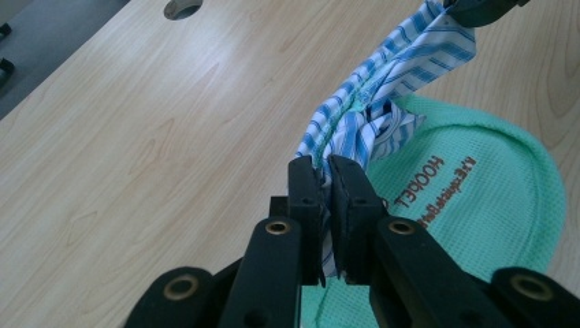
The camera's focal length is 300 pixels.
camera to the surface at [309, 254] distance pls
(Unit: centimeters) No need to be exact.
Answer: Looks like 8 cm.
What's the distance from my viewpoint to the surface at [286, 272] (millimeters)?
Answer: Depth: 57 mm.
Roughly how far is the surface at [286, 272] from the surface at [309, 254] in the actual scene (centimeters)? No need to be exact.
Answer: Somewhere around 2 cm.
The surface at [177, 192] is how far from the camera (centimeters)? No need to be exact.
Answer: Close to 23 cm.
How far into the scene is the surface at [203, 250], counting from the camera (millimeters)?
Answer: 203 mm from the camera.
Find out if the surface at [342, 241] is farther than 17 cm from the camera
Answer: No.
